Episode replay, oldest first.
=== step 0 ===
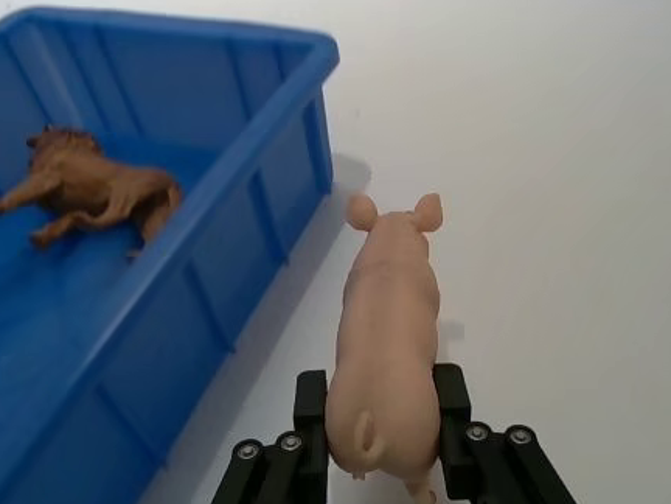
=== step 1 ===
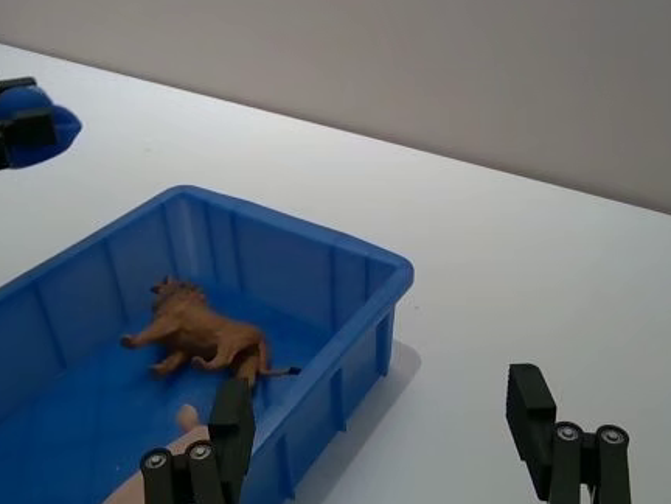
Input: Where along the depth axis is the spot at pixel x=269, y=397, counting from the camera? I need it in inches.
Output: Around 13.8 inches.
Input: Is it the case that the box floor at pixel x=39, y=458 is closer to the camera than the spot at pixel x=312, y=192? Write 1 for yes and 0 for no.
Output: 1
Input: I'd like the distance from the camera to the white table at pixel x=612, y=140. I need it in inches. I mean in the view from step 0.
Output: Around 11.8 inches.
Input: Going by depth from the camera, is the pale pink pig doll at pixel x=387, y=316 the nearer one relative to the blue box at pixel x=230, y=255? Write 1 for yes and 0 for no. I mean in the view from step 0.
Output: 1
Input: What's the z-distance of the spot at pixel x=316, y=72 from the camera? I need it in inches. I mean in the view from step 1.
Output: Around 25.0 inches.
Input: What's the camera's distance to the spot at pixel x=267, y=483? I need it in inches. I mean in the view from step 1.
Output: Around 10.8 inches.
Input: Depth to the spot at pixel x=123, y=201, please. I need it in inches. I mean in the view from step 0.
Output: Around 10.6 inches.
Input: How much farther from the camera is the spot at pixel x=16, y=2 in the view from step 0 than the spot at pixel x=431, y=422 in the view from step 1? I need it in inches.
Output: 6.4 inches.
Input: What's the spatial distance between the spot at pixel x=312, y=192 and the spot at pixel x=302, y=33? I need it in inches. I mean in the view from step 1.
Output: Around 7.4 inches.
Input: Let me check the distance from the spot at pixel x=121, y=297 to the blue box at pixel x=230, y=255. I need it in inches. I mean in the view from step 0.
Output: Around 2.3 inches.
